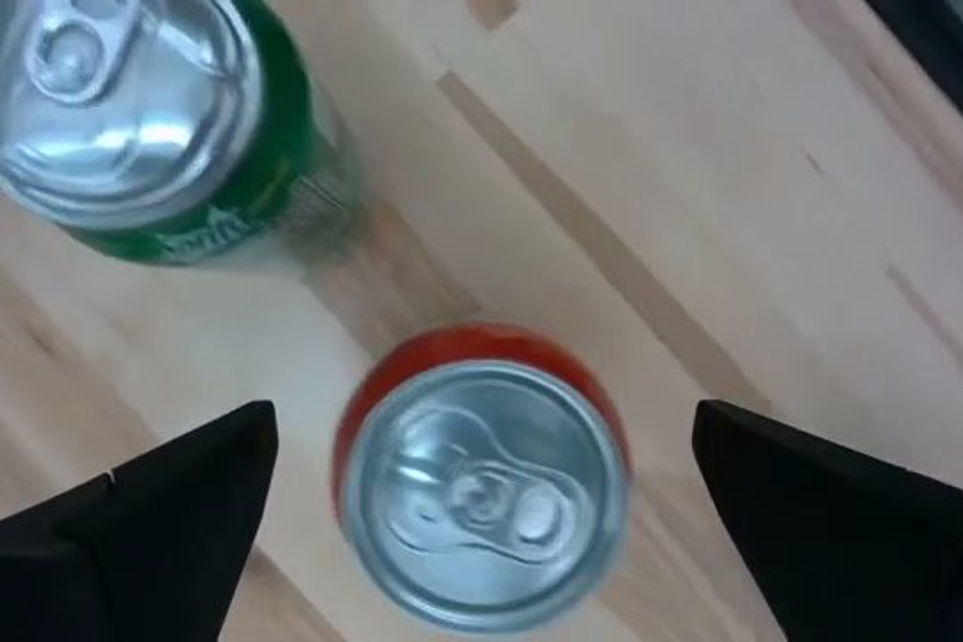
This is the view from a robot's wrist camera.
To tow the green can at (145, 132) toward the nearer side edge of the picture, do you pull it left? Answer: Yes
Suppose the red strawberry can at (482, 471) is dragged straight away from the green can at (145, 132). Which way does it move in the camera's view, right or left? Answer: Right
